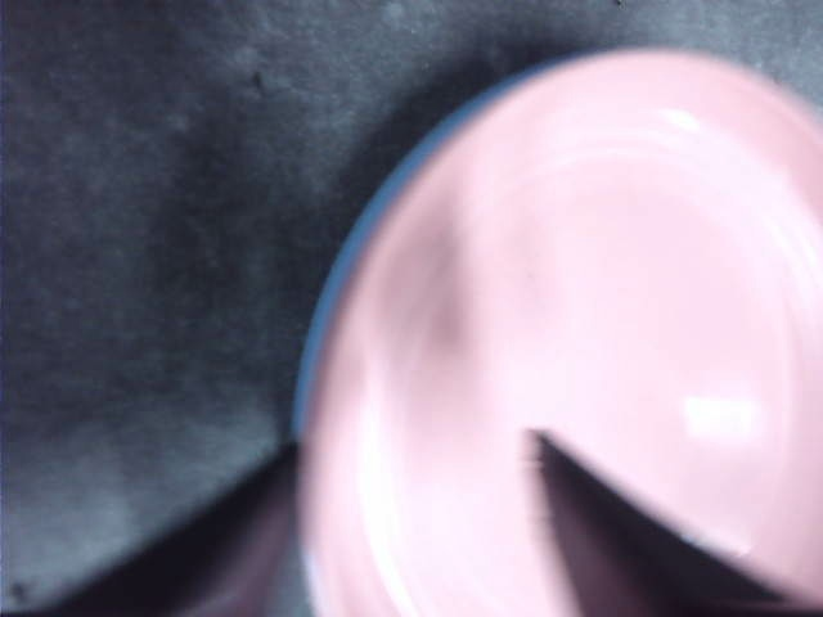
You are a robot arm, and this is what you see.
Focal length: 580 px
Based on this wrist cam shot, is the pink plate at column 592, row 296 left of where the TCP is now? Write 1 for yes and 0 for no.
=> 0
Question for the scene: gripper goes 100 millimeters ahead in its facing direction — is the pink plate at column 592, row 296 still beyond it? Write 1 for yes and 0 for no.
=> 0
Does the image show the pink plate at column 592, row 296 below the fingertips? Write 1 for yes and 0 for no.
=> 0
